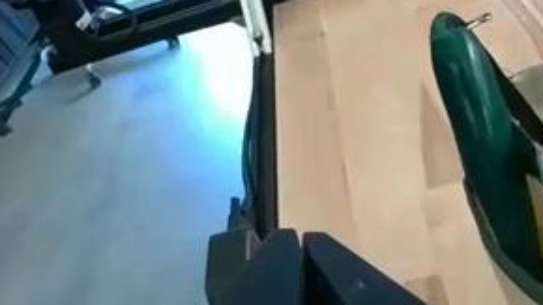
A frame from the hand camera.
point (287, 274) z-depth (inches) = 3.3
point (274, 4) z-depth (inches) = 27.5
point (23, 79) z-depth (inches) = 125.8
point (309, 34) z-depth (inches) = 24.5
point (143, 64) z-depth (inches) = 112.5
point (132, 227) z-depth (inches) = 76.9
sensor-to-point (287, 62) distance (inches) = 23.3
